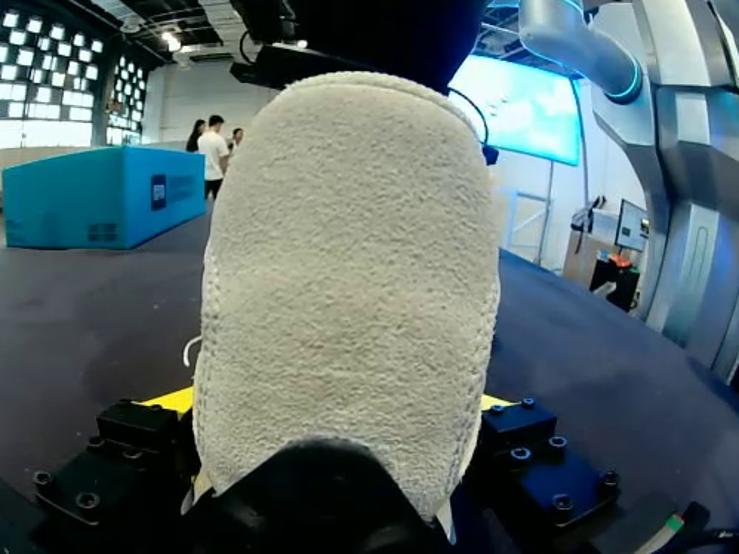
What distance separates point <119, 299> from the camera in centimeters?
Answer:
approx. 19.8 cm
What distance is point <88, 203> from the camera at in centimeters?
Answer:
approx. 27.9 cm
Figure out the depth difference between point <86, 375> and the closer point <474, 276>
Answer in centimeters.
Answer:
approx. 5.4 cm
hey which is further back, point <510, 160> or point <128, 178>
Answer:
point <510, 160>
How far is point <86, 375> located from point <119, 299> in centimeters?
Answer:
approx. 10.8 cm
Point <368, 416> is how far from the camera in centimeters?
Answer:
approx. 5.2 cm
Say how far point <128, 178> is from point <368, 416>. Answer in centimeters.
Answer:
approx. 41.7 cm
